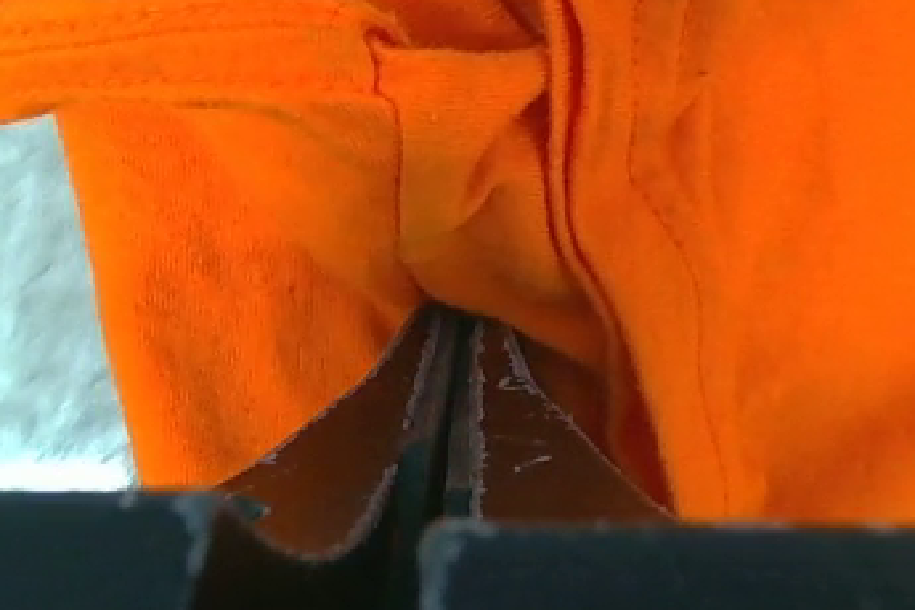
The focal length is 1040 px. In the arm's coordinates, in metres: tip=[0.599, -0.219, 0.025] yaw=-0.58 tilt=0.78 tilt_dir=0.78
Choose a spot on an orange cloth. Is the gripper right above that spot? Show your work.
Orange cloth: at (889, 120)
Spot straight below the gripper: (464, 318)
Error right in the image ≈ 0.057 m
Error up in the image ≈ 0.030 m
Image right, in the arm's axes = (cos(yaw), sin(yaw)) = (cos(-0.58), sin(-0.58)) = (0.836, -0.548)
Image up, in the arm's axes = (-sin(yaw), cos(yaw)) = (0.548, 0.836)
Move = error right × image right + error up × image up = 0.057 × (0.836, -0.548) + 0.030 × (0.548, 0.836) = (0.064, -0.006) m
New position = tip + move = (0.599, -0.219) + (0.064, -0.006) = (0.663, -0.225) m
Length of the move = √(0.064² + (-0.006)²) = 0.064 m
Lined up (within 0.02 m)? 0.064 ≥ 0.02, so no
